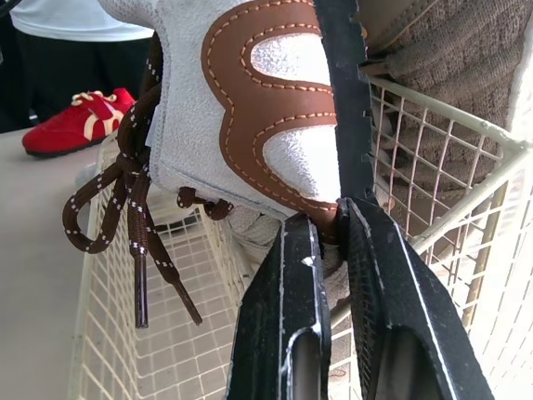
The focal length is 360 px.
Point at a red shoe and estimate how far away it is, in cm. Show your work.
Location: (94, 115)
Endpoints: (66, 108), (94, 143)
Size in pixels = √((94 - 66)² + (143 - 108)²) = 45 px
True size ≈ 6.1 cm
Distance from the camera = focal length · true size / size in pixels = 360 · 6.1 / 45 = 48.8 cm
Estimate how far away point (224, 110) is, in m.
0.093
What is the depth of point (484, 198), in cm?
10.6
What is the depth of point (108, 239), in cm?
12.6
